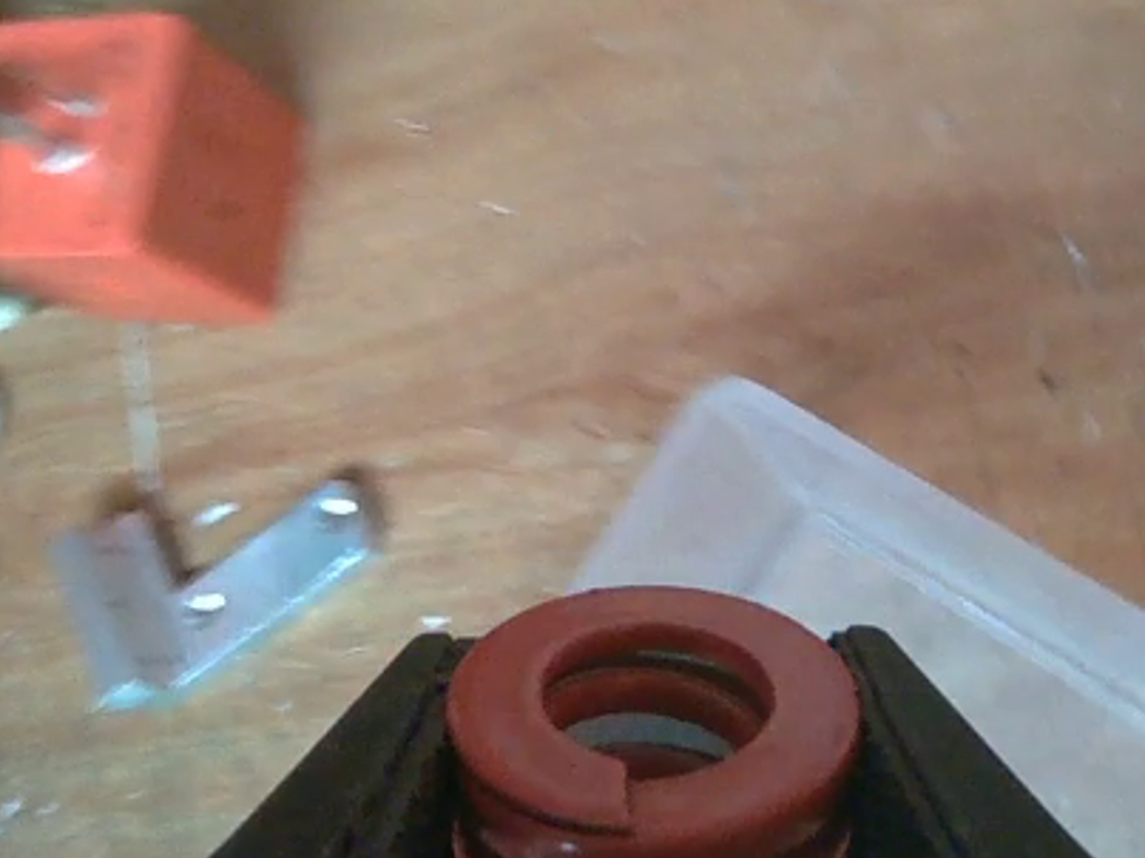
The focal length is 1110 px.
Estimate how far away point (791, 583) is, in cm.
23.0
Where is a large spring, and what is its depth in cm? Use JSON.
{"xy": [652, 737], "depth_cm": 8.7}
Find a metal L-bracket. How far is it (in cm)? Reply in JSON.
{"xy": [154, 629], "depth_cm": 25.9}
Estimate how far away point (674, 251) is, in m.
0.26
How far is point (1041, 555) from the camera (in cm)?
21.8
